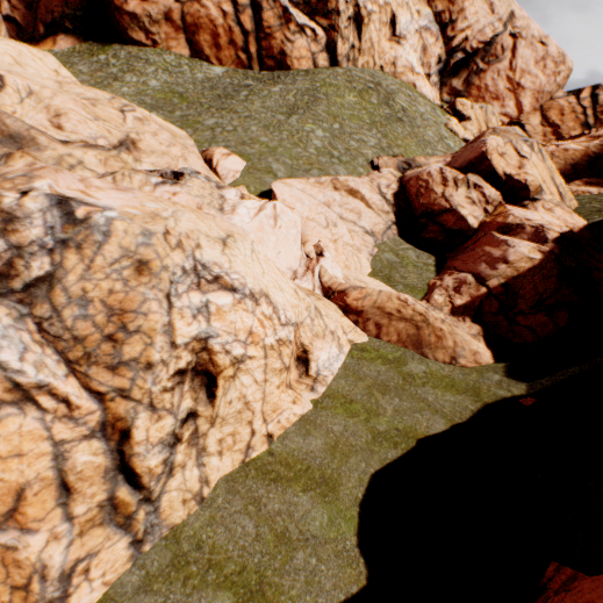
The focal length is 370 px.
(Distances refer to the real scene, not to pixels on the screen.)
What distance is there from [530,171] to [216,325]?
24.6 metres

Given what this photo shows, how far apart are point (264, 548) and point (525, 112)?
7399cm

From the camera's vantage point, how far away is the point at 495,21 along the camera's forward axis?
179ft

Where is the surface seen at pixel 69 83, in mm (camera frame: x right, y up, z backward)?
(-14508, 13665, -24927)

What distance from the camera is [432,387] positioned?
13754 millimetres

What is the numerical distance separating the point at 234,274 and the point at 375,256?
521 inches

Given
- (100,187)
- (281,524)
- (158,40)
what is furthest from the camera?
(158,40)

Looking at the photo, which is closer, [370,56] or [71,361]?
[71,361]

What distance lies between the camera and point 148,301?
8930mm

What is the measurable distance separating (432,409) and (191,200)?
12.0m

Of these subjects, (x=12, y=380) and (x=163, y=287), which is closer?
(x=12, y=380)

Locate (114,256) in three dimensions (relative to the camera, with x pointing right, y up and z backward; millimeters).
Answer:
(-4368, 1039, -9102)

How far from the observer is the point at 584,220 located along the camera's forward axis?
25.3m

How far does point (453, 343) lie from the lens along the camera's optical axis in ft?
49.2

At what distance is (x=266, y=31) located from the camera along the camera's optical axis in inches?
1576

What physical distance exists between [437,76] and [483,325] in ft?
177

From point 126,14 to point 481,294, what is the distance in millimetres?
44003

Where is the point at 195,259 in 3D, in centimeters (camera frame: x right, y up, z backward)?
(-269, 105, -983)

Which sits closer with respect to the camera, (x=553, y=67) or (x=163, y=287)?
(x=163, y=287)

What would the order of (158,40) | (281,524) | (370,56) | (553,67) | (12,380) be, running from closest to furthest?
1. (12,380)
2. (281,524)
3. (158,40)
4. (370,56)
5. (553,67)

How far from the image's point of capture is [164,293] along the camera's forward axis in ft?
30.0

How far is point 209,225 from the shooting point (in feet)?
38.2

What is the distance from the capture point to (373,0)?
43.9 m
